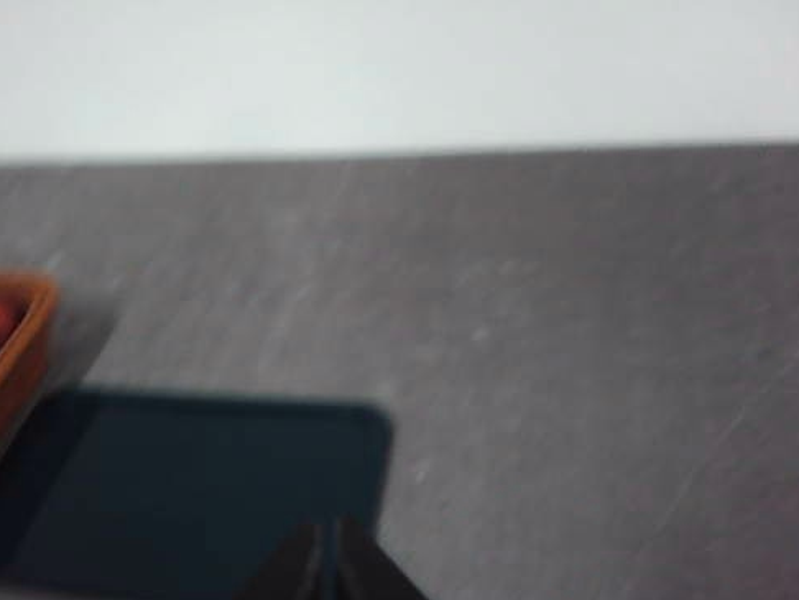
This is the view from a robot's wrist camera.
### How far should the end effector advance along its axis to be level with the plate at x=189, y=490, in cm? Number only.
31.6

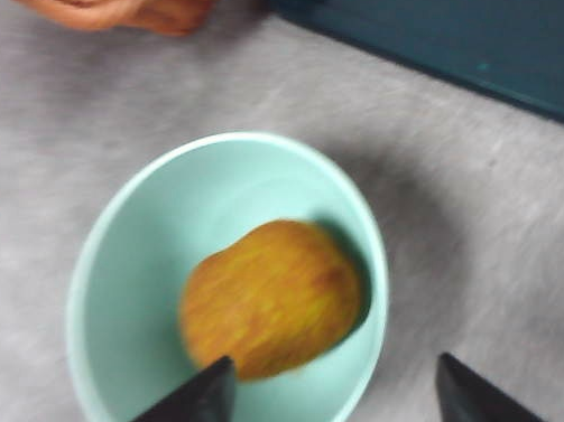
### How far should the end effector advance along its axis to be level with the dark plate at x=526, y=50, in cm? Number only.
11.9

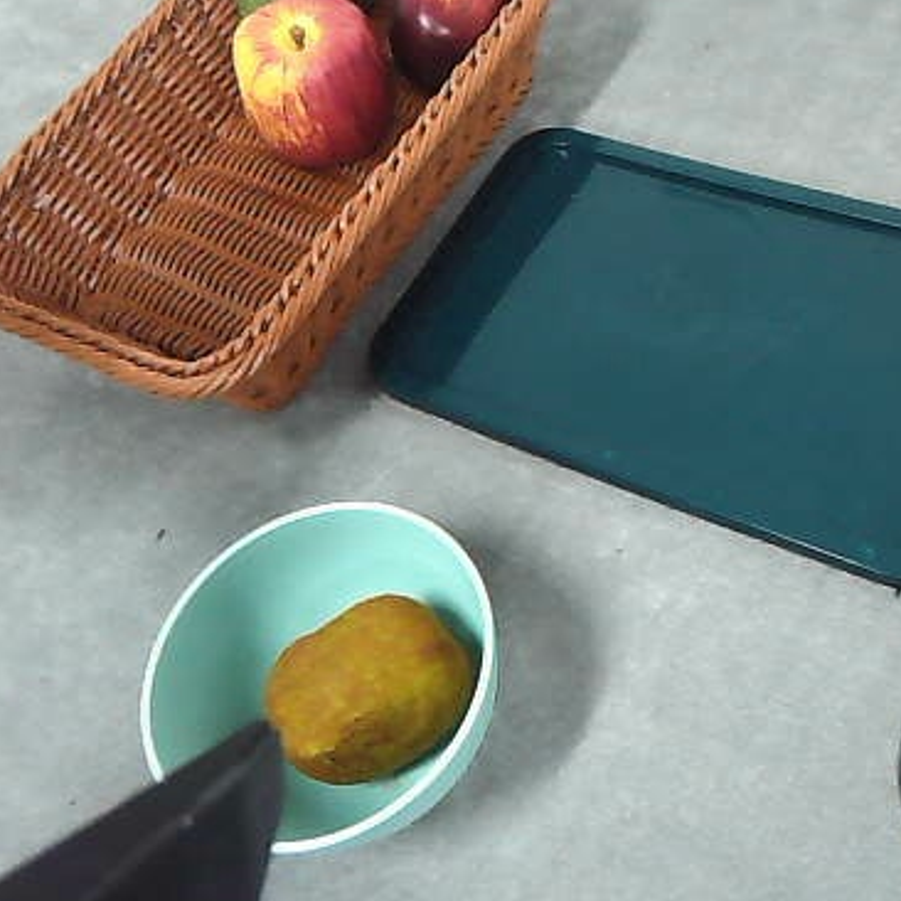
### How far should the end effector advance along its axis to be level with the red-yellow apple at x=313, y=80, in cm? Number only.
41.9

